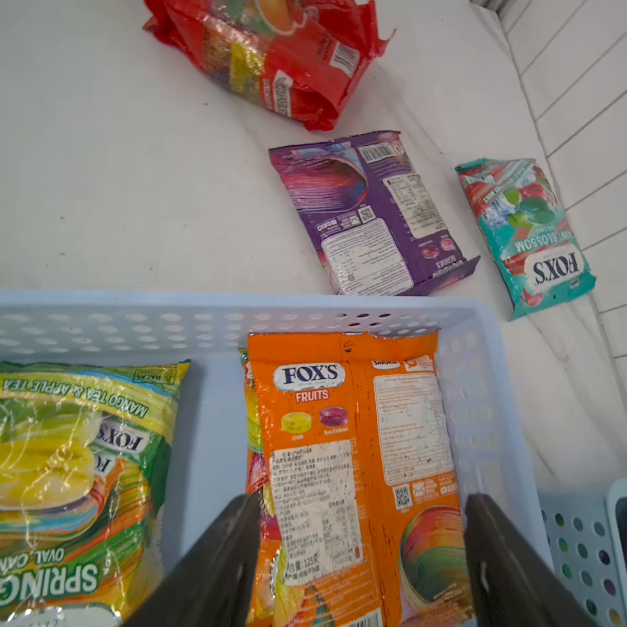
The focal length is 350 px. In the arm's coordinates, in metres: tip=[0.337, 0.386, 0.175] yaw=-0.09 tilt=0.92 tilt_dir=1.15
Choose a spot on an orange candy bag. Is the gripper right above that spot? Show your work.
Orange candy bag: pixel (371, 567)
Where the gripper would land: (282, 489)
Gap right in the image: about 0.054 m
Gap up in the image: about -0.037 m
Image right, in the arm's axes = (cos(yaw), sin(yaw)) = (cos(-0.09), sin(-0.09)) = (0.996, -0.090)
Image up, in the arm's axes = (-sin(yaw), cos(yaw)) = (0.090, 0.996)
Move = gap right * image right + gap up * image up = 0.054 * (0.996, -0.090) + (-0.037) * (0.090, 0.996) = (0.050, -0.042) m
Goal = tip + move = (0.337, 0.386) + (0.050, -0.042) = (0.387, 0.344) m
Distance to move = sqrt(0.050^2 + (-0.042)^2) = 0.065 m
Lined up (within 0.02 m)? 0.065 >= 0.02, so no
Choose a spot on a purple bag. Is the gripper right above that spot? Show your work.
Purple bag: pixel (388, 251)
Where the gripper would land: (282, 489)
Gap right in the image: about 0.076 m
Gap up in the image: about 0.168 m
Image right, in the arm's axes = (cos(yaw), sin(yaw)) = (cos(-0.09), sin(-0.09)) = (0.996, -0.090)
Image up, in the arm's axes = (-sin(yaw), cos(yaw)) = (0.090, 0.996)
Move = gap right * image right + gap up * image up = 0.076 * (0.996, -0.090) + 0.168 * (0.090, 0.996) = (0.091, 0.160) m
Goal = tip + move = (0.337, 0.386) + (0.091, 0.160) = (0.428, 0.546) m
Distance to move = sqrt(0.091^2 + 0.160^2) = 0.184 m
Lined up (within 0.02 m)? 0.184 >= 0.02, so no
